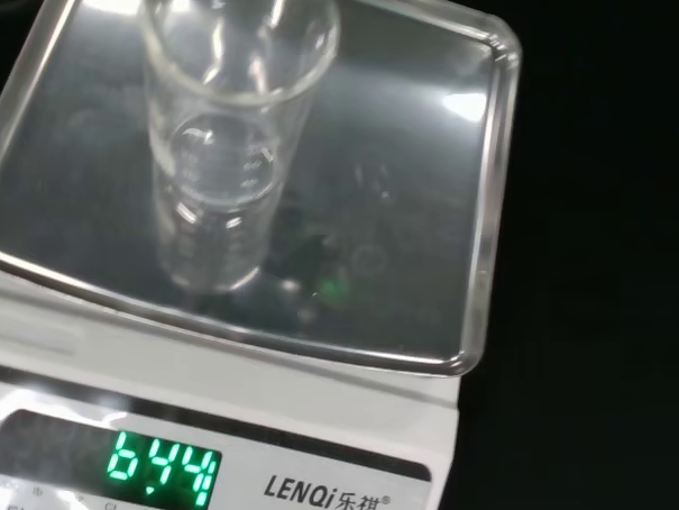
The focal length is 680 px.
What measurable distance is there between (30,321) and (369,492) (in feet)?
0.447

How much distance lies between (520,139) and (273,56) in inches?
6.29

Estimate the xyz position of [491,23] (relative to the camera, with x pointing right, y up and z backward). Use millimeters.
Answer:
(67, 103, -306)

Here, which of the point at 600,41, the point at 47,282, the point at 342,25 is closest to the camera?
the point at 47,282

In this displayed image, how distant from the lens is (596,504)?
0.316 metres

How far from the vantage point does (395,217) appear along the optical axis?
0.267 metres

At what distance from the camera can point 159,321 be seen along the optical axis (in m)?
0.236

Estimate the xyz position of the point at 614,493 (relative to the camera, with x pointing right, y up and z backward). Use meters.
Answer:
(0.127, -0.110, -0.320)

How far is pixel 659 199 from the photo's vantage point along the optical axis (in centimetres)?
38.2

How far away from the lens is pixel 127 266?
23.9 centimetres

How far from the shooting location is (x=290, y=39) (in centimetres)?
28.1

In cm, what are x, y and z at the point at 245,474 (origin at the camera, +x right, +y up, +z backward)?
(-3.4, -8.0, -25.1)

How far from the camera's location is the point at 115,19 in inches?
10.58

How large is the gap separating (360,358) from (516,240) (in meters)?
0.145

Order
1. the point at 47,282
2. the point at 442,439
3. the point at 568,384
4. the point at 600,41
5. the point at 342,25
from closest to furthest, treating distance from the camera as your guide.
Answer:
the point at 47,282 → the point at 442,439 → the point at 342,25 → the point at 568,384 → the point at 600,41

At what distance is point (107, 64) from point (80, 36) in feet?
0.048

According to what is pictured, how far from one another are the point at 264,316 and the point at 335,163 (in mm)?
69

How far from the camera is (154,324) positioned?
237 millimetres

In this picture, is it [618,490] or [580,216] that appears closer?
[618,490]

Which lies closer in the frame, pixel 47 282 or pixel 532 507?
pixel 47 282

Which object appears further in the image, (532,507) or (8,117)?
(532,507)

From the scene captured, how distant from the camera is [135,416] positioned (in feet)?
0.801

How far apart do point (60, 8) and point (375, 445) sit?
203 millimetres
